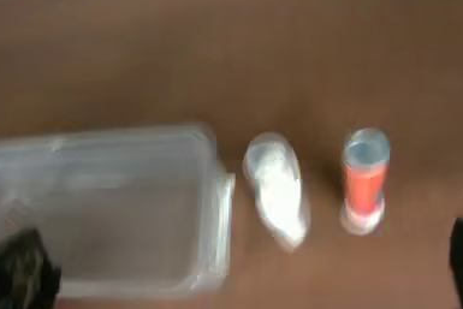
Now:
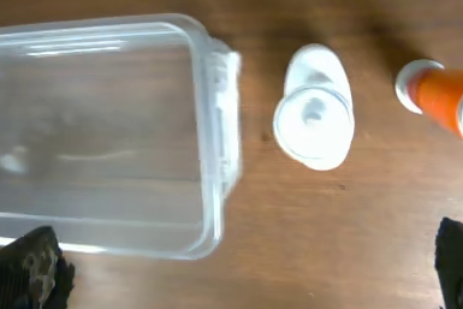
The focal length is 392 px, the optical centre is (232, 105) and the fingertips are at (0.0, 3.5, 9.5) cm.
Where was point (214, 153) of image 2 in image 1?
[211, 223]
